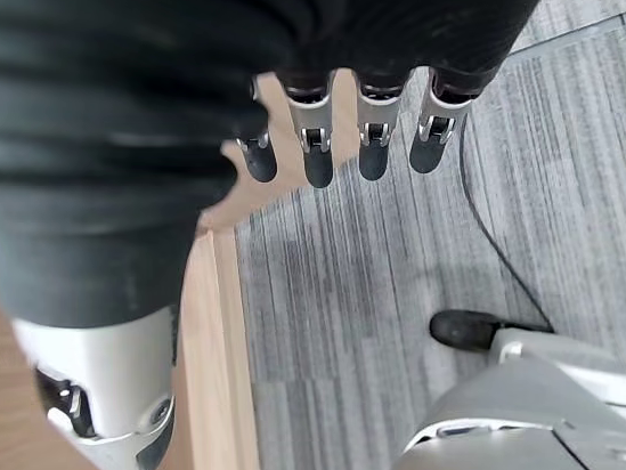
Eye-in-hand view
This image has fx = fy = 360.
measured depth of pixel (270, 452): 70.3cm
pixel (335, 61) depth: 7.7cm
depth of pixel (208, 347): 72.4cm
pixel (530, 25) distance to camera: 63.7cm
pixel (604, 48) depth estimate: 59.1cm
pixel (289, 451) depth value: 68.8cm
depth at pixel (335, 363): 67.6cm
